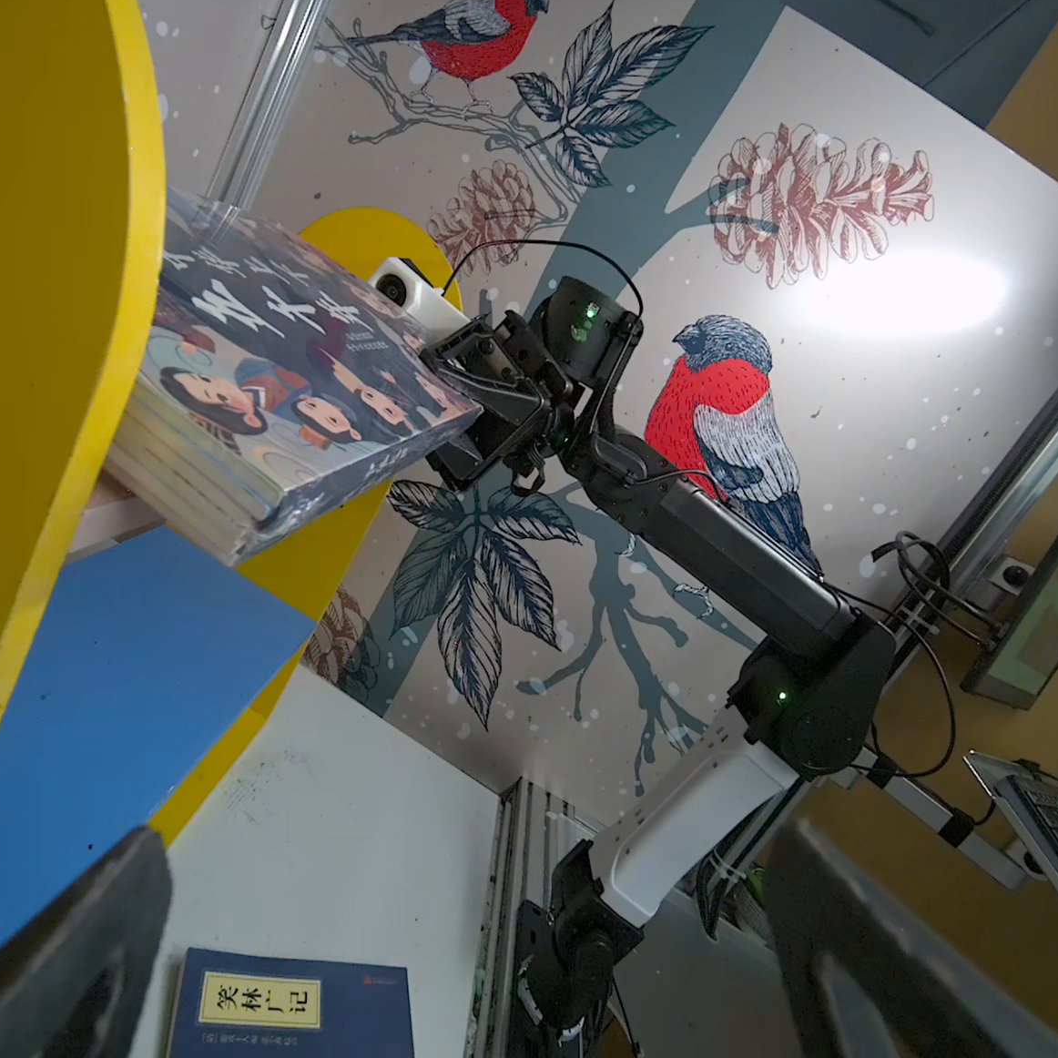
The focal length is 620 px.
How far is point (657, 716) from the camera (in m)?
0.854
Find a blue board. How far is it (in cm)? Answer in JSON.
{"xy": [159, 645], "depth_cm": 52.7}
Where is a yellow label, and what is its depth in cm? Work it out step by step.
Location: (239, 999)
Edges: (201, 996), (320, 1006)
Size in the image = √((320 - 201)² + (1006 - 996)²) = 119 px
Physical size ≈ 8.9 cm
Depth = focal length · physical size / size in the image = 620 · 8.9 / 119 = 46.4 cm
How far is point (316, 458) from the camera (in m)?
0.171
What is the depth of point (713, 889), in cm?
86.1
